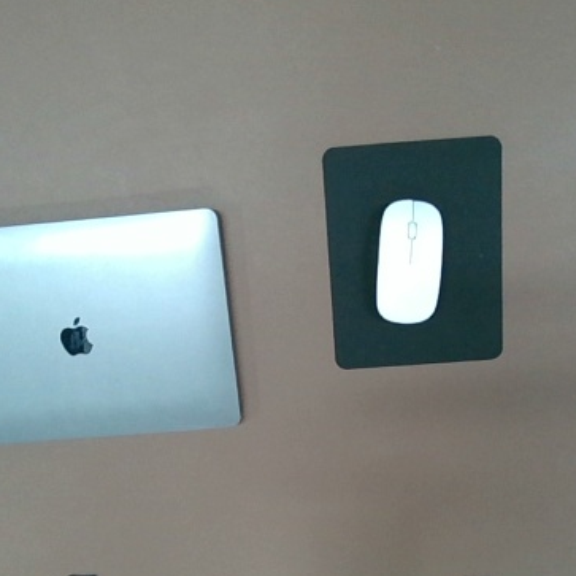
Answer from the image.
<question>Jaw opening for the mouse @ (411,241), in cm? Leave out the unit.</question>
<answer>5.8</answer>
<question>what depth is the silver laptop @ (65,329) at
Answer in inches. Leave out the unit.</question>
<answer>23.5</answer>
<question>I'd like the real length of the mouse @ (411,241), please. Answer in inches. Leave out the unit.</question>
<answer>4.5</answer>
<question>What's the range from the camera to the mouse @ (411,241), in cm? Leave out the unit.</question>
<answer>55.6</answer>
